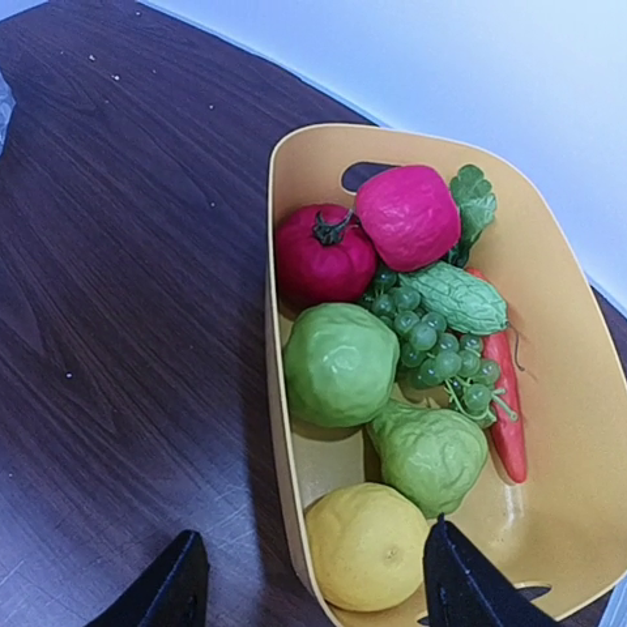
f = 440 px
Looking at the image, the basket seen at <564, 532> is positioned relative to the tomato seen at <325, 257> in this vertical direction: down.
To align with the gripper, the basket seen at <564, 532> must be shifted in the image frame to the left.
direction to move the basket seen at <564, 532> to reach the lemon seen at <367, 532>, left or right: left
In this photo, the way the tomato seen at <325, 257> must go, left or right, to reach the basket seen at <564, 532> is right.
